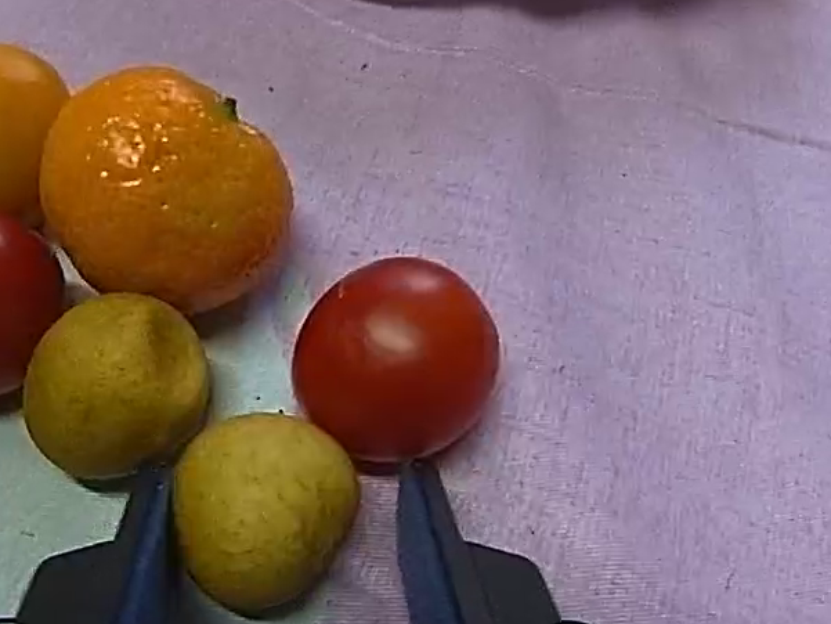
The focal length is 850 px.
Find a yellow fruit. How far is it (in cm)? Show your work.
Position in the image: (266, 491)
Edge pixels: (205, 591), (310, 423)
Size in pixels = √((310 - 205)² + (591 - 423)²) = 198 px
True size ≈ 2.7 cm
Depth = focal length · true size / size in pixels = 850 · 2.7 / 198 = 11.6 cm
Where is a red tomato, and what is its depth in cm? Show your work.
Position in the image: (396, 354)
Edge pixels: (321, 296), (474, 423)
Size in pixels = √((474 - 321)² + (423 - 296)²) = 199 px
True size ≈ 2.9 cm
Depth = focal length · true size / size in pixels = 850 · 2.9 / 199 = 12.4 cm
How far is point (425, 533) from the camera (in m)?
0.103
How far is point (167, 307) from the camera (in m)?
0.128
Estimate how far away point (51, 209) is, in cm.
13.2
